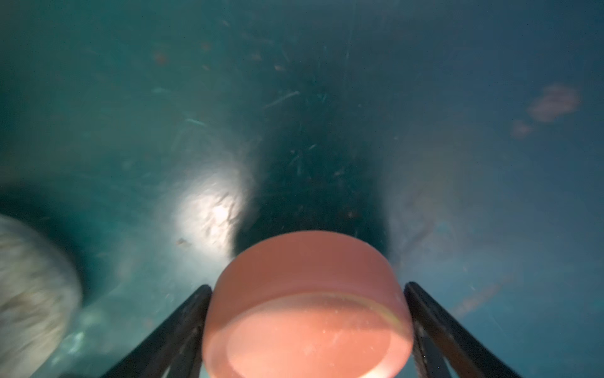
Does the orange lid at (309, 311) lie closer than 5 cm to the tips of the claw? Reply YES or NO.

YES

